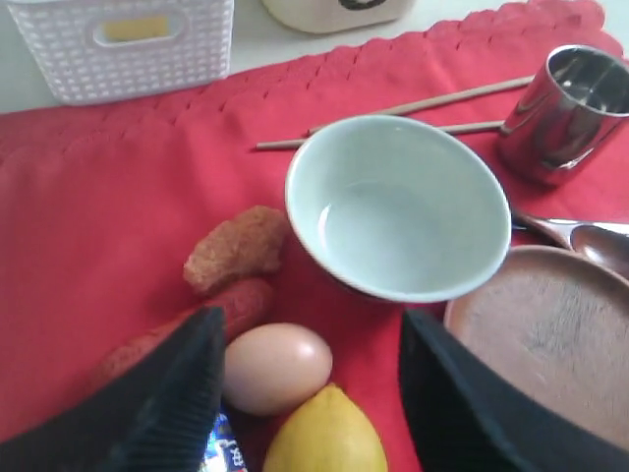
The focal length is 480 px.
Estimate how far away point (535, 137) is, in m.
0.337
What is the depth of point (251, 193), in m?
0.325
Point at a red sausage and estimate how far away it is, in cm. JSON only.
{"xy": [248, 301], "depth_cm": 25.4}
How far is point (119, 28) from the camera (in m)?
0.311
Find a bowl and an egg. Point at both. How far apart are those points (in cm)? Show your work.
Bowl: pixel (398, 206), depth ≈ 32.3 cm
Egg: pixel (276, 365), depth ≈ 22.7 cm
Difference across the image ≈ 10.6 cm
Depth difference = 32.3 - 22.7 = 9.6 cm
Distance = √(difference across the image² + depth difference²) = √(10.6² + 9.6²) = 14.3 cm
